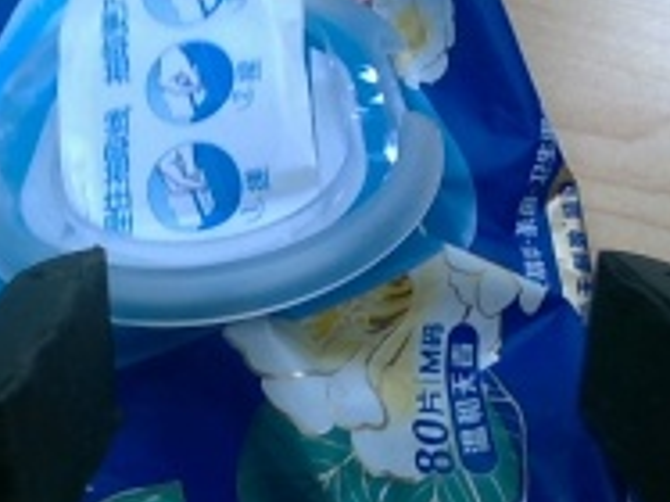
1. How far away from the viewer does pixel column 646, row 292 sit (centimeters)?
Approximately 9 centimeters.
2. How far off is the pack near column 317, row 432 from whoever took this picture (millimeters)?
Approximately 131 millimeters.
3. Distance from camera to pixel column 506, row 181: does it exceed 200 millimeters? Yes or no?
No.
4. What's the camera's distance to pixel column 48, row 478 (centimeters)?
Approximately 7 centimeters.
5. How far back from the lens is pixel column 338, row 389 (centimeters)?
Approximately 13 centimeters.
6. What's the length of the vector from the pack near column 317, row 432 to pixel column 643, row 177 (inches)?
Approximately 4 inches.
